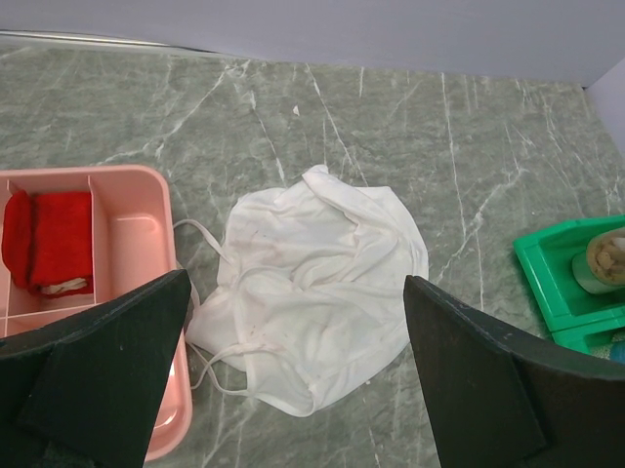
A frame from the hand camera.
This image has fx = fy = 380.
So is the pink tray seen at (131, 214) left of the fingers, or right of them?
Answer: left
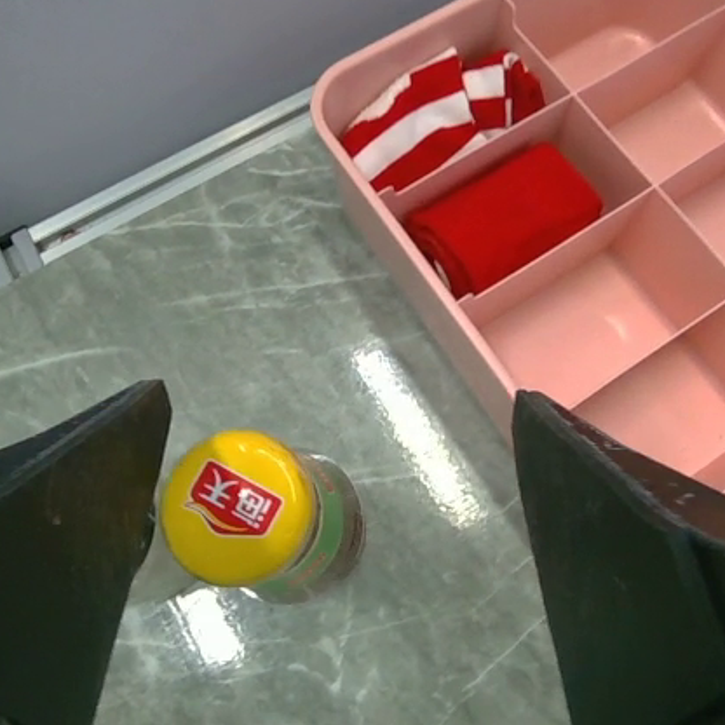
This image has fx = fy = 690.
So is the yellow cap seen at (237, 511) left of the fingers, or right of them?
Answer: left
